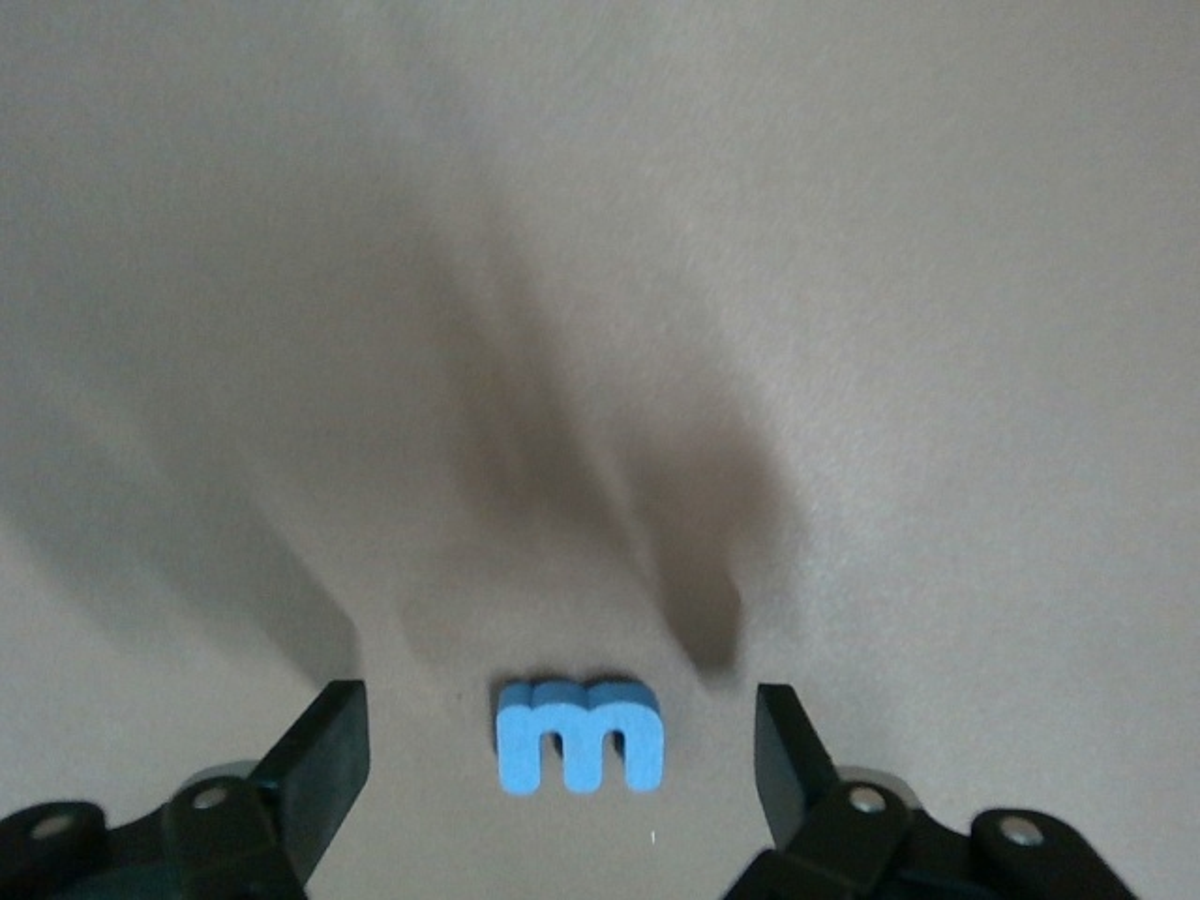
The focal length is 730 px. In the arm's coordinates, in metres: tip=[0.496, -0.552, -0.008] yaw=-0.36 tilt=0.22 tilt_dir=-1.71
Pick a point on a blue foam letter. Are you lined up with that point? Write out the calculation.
Blue foam letter: pixel (582, 713)
Spot straight below the gripper: (560, 732)
Error right in the image ~ 0.006 m
Error up in the image ~ 0.012 m
Image right, in the arm's axes = (cos(yaw), sin(yaw)) = (cos(-0.36), sin(-0.36)) = (0.936, -0.352)
Image up, in the arm's axes = (-sin(yaw), cos(yaw)) = (0.352, 0.936)
Move = error right * image right + error up * image up = 0.006 * (0.936, -0.352) + 0.012 * (0.352, 0.936) = (0.010, 0.009) m
Target = tip + move = (0.496, -0.552) + (0.010, 0.009) = (0.506, -0.543) m
Length of the move = sqrt(0.010**2 + 0.009**2) = 0.013 m
Lined up (within 0.02 m)? 0.013 < 0.02, so yes
